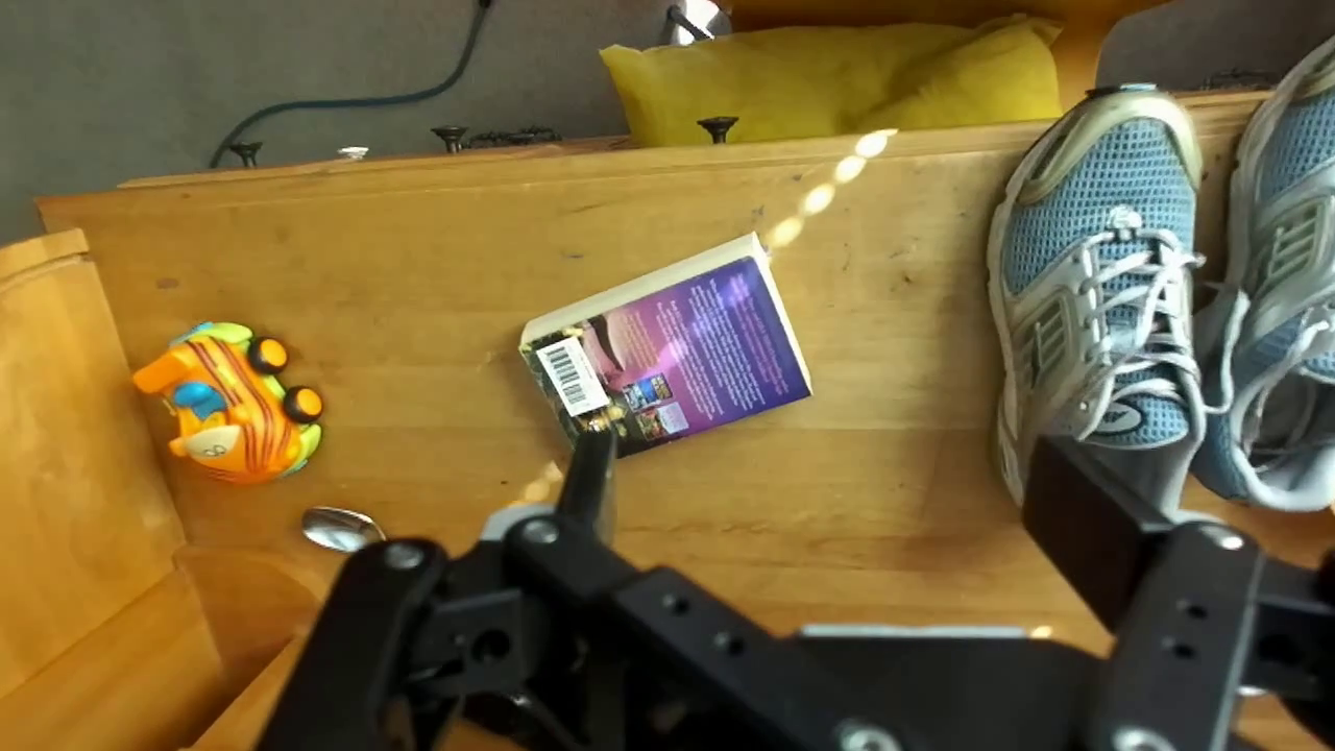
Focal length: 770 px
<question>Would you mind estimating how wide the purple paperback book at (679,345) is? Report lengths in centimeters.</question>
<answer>11.1 centimeters</answer>
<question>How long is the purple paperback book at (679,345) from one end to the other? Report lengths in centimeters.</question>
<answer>16.9 centimeters</answer>
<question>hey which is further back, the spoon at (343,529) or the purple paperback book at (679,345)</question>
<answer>The spoon</answer>
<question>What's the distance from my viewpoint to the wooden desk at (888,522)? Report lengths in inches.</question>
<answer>21.6 inches</answer>
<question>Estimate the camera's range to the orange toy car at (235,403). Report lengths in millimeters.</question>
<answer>539 millimeters</answer>
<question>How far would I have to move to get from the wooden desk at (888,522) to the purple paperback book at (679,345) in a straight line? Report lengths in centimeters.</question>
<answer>20.3 centimeters</answer>
